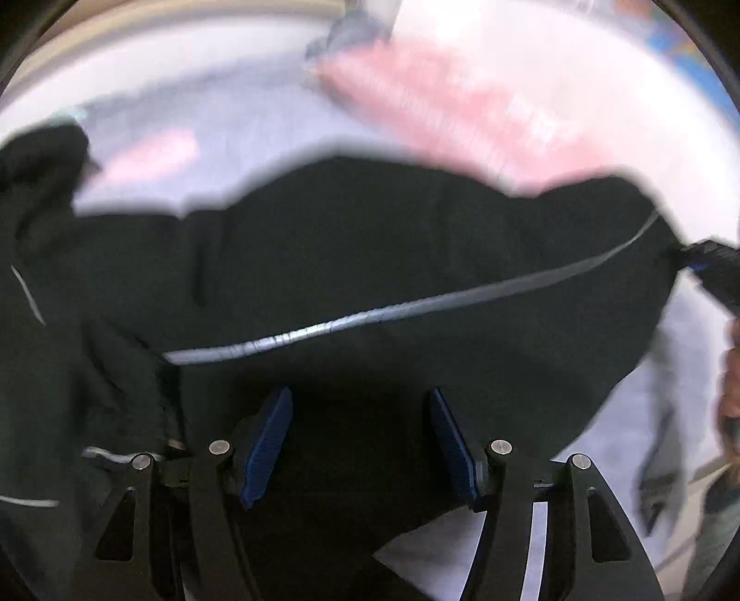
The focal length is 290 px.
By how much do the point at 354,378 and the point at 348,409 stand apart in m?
0.014

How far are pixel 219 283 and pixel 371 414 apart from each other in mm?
97

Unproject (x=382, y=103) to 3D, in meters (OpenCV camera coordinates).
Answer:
(0.025, -0.324, 0.348)

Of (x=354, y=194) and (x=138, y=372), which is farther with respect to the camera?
(x=354, y=194)

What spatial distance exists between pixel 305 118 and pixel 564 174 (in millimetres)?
352

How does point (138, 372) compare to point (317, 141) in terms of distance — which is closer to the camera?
point (138, 372)

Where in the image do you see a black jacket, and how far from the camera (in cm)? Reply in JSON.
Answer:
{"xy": [370, 259], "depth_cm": 14.6}

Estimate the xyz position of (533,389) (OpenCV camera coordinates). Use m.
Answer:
(0.086, 0.038, 0.126)

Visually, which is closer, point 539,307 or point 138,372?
point 138,372

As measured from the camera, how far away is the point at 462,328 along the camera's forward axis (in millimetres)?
135

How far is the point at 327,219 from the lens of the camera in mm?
155

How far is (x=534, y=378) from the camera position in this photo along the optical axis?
0.128 m

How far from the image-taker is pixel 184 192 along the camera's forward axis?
0.684ft

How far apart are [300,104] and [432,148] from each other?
236 mm

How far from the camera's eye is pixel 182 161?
9.11 inches

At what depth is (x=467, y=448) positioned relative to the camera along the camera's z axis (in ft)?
0.243

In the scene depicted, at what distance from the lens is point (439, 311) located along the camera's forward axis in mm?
137

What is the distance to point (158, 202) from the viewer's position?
19.5 cm
